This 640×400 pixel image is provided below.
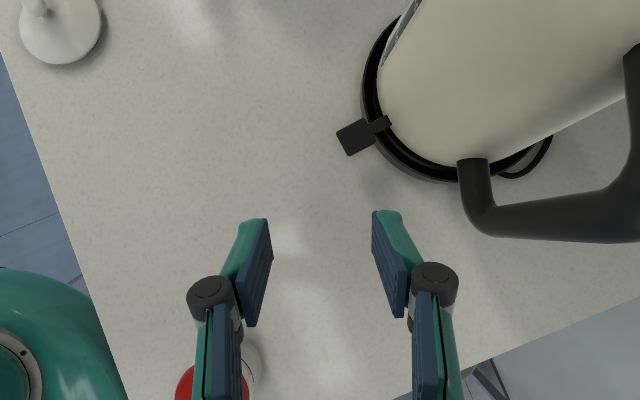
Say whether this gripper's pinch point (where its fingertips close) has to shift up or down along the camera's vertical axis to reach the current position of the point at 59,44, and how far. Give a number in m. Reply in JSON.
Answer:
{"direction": "up", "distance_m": 0.180}

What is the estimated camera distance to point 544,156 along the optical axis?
0.969ft

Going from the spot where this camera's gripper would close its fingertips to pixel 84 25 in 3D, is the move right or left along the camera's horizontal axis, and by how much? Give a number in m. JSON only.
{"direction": "left", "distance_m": 0.240}

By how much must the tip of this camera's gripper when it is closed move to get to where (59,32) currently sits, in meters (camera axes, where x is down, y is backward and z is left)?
(-0.191, -0.156, 0.261)

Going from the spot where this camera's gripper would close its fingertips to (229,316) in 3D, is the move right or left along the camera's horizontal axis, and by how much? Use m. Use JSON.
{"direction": "left", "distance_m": 0.029}

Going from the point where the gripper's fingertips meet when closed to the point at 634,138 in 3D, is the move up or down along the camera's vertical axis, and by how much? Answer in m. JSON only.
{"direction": "up", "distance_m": 0.046}

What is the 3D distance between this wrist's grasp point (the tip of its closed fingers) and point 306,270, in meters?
0.168

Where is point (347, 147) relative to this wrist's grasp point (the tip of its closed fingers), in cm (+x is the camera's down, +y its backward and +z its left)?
(-7.0, -12.4, -2.4)

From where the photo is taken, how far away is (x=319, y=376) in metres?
0.290

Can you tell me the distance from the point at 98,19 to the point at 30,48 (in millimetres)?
75

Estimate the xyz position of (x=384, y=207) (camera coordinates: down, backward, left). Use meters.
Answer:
(0.008, -0.296, -0.066)

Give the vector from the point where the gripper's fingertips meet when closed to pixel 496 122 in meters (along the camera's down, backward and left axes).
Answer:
(-0.070, -0.041, -0.106)

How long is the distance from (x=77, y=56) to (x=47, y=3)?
0.179ft

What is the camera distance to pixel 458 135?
0.673 ft

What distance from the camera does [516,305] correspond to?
0.949ft

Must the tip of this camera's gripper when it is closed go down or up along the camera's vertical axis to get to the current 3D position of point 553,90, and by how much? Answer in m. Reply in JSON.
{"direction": "up", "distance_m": 0.075}

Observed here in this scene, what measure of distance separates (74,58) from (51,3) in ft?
0.177

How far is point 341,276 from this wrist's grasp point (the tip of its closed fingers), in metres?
0.170

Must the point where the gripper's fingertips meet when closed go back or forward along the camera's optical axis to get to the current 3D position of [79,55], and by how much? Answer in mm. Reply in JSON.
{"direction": "forward", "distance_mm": 165}

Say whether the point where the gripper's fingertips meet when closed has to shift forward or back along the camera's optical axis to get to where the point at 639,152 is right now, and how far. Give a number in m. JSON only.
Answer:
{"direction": "back", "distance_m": 0.032}
